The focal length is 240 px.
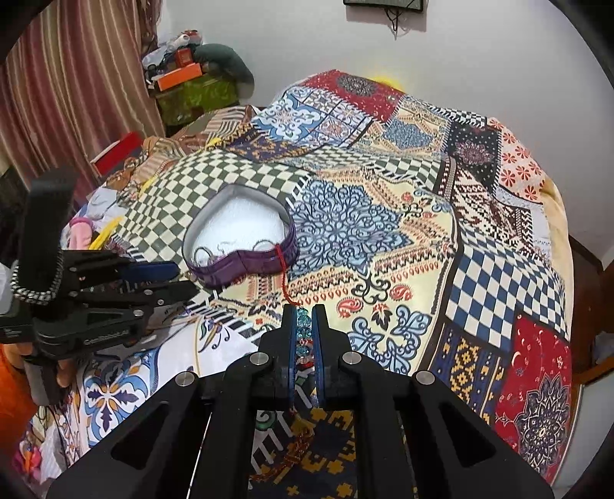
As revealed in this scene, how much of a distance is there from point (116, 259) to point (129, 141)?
1118mm

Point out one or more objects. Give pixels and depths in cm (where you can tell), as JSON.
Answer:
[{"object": "bed", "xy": [422, 214], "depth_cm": 21.9}, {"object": "teal-beaded bracelet", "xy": [302, 320]}, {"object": "curtain", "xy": [69, 77]}]

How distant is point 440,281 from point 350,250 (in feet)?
0.27

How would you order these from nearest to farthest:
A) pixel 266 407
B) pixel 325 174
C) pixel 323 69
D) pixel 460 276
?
pixel 266 407
pixel 460 276
pixel 325 174
pixel 323 69

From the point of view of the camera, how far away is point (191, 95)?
3.656 feet

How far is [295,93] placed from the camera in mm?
446

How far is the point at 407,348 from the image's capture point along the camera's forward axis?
0.13 metres

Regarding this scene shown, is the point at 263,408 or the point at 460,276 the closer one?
the point at 263,408

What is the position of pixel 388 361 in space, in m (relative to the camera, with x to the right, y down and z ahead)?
(0.055, 0.066, 0.129)

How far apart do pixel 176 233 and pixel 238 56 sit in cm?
153.9

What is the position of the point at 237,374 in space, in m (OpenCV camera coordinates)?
(-0.020, 0.040, 0.069)

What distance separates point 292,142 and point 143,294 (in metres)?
0.35

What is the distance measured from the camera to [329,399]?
0.06m

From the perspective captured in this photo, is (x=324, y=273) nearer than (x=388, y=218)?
Yes

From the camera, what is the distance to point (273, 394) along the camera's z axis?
0.07 meters

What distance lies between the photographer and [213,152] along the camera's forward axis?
316 millimetres

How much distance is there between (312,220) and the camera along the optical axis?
231mm

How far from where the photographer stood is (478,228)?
231 millimetres
